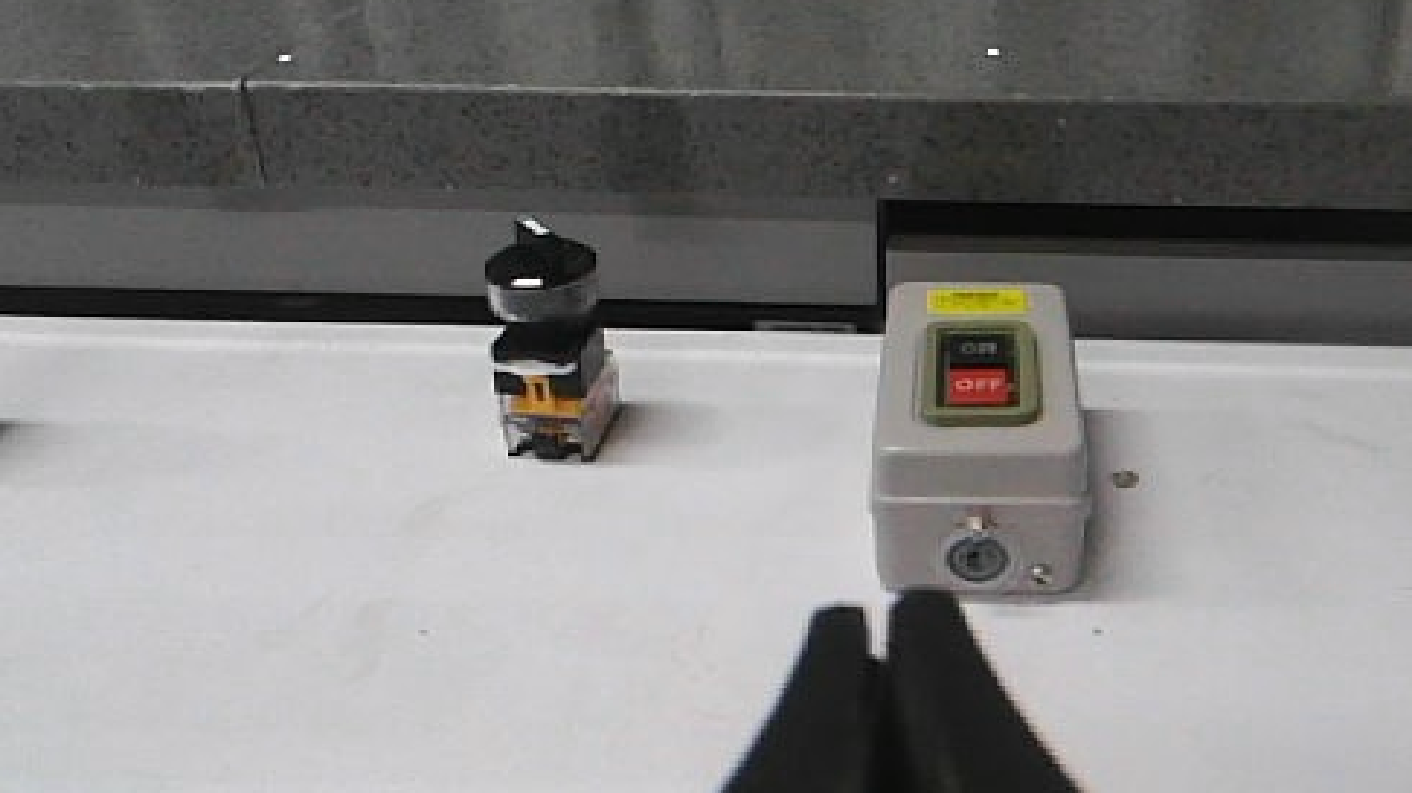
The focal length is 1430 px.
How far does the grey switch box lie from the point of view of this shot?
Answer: 38.4 cm
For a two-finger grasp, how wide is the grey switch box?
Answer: 5.5 cm
